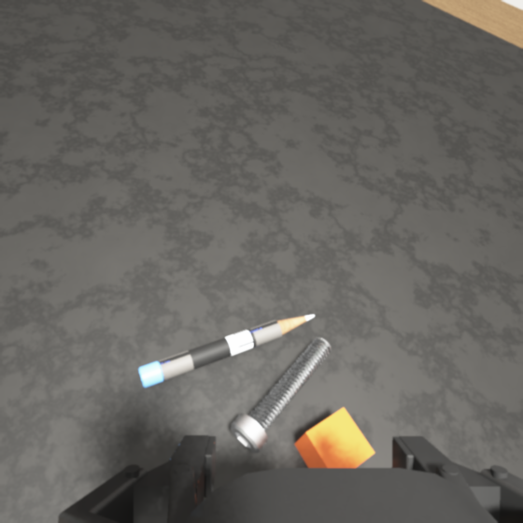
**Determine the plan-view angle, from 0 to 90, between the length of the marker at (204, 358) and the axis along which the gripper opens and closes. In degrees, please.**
approximately 25 degrees

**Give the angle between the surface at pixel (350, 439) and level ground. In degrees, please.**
approximately 0 degrees

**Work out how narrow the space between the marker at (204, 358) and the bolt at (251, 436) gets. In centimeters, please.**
approximately 1.7 centimetres

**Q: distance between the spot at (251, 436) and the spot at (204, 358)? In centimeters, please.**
approximately 6.5 centimetres

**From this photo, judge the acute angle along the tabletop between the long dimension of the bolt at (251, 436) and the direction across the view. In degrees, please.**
approximately 49 degrees

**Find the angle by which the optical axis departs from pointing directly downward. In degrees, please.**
approximately 38 degrees

